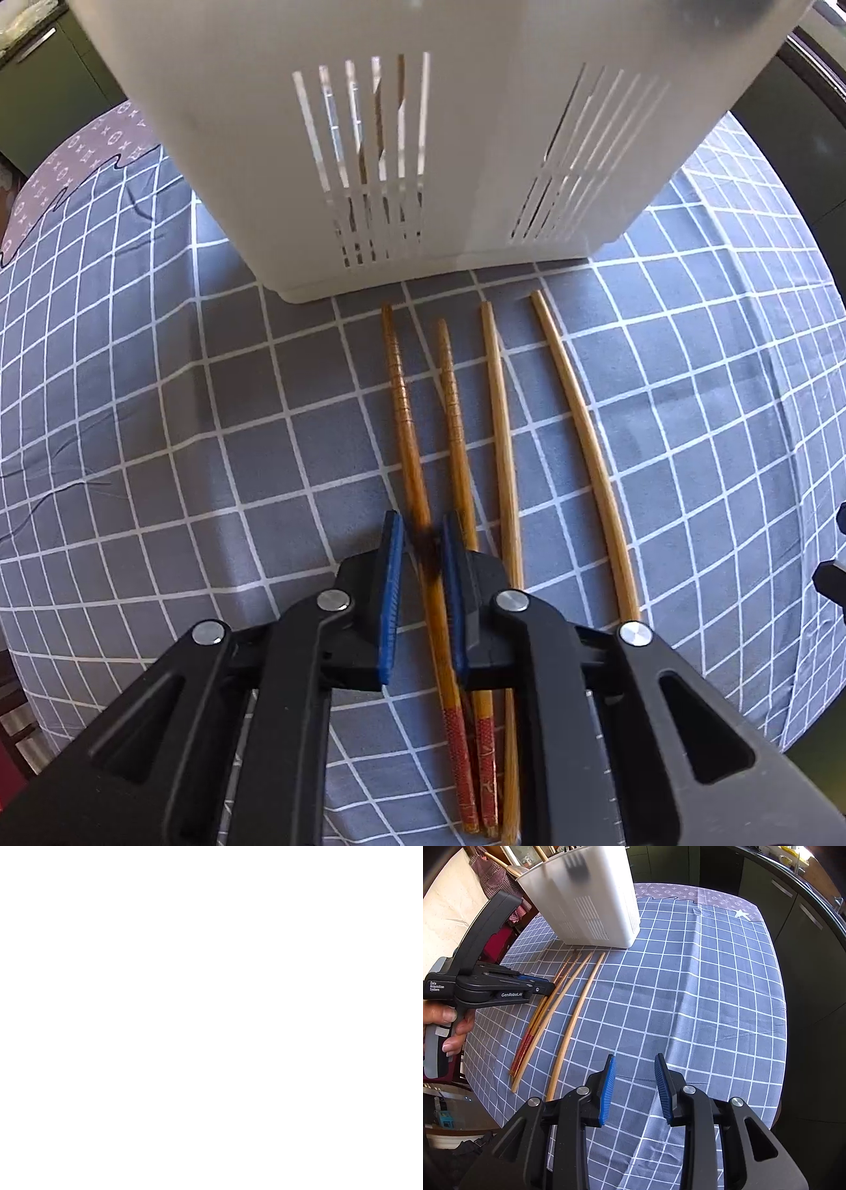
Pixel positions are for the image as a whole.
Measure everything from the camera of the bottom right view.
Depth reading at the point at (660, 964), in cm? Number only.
19.9
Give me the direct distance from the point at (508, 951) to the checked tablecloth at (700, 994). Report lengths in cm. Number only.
46.1
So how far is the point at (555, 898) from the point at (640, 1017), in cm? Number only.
18.5
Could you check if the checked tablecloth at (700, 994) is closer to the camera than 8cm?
No.
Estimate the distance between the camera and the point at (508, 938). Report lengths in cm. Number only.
98.8
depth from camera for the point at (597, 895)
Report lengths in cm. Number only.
13.1
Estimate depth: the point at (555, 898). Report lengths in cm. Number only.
14.2
